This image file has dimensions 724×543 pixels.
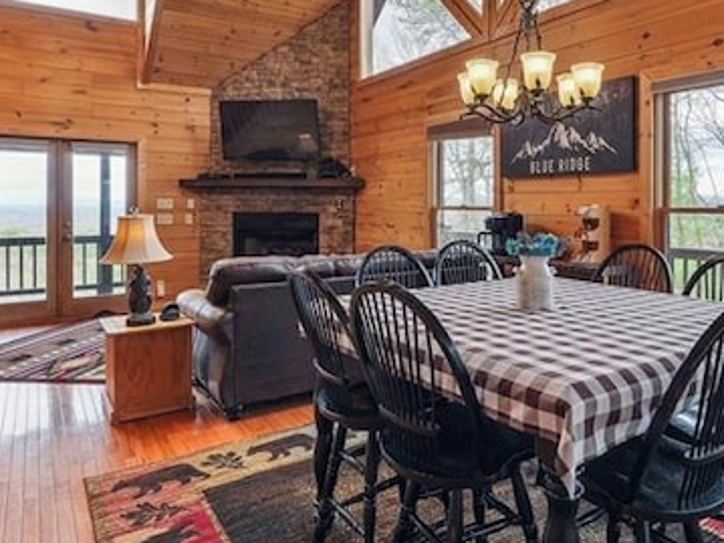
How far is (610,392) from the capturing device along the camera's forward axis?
1.43m

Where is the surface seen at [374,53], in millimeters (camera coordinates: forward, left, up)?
(6911, -156, 2599)

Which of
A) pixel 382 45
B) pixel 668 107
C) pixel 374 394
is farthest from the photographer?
pixel 382 45

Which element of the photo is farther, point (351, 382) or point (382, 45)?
point (382, 45)

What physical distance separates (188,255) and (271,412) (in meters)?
3.86

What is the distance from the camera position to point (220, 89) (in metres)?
7.26

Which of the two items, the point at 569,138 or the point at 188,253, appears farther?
the point at 188,253

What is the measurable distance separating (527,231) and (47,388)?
3.63m

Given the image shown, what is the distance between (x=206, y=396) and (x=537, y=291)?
262 centimetres

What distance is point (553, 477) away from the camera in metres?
1.43

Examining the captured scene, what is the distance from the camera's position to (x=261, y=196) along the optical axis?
23.9 ft

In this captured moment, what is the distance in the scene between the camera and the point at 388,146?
6.62 meters

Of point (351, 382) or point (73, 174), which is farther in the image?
point (73, 174)

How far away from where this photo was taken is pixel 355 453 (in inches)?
115

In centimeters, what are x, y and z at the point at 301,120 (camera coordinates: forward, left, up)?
(708, 69, 181)

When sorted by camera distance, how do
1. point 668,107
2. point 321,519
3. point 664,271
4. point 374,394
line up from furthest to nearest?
point 668,107 → point 664,271 → point 321,519 → point 374,394

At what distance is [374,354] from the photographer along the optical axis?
186 centimetres

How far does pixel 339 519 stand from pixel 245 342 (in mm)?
1378

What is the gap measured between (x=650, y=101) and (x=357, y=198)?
13.8ft

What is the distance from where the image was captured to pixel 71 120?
22.0ft

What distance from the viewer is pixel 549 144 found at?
441 cm

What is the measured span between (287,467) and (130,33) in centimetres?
560

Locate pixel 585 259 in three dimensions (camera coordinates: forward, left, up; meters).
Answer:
(3.94, -1.55, 0.08)
